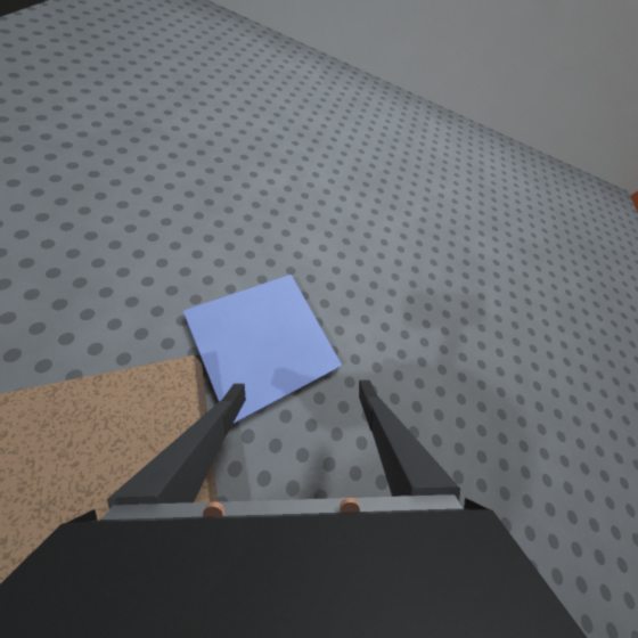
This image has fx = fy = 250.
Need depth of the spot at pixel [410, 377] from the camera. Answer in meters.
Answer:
Looks like 0.222 m.
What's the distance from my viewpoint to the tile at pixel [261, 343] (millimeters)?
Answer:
196 mm from the camera.
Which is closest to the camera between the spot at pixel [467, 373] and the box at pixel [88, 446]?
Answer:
The box at pixel [88, 446], by the look of it.
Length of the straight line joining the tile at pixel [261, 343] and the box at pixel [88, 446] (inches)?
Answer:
~4.4 in
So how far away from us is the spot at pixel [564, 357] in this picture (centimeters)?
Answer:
Somewhere near 27.2 cm.
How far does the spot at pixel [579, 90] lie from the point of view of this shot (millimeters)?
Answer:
Close to 390 mm.
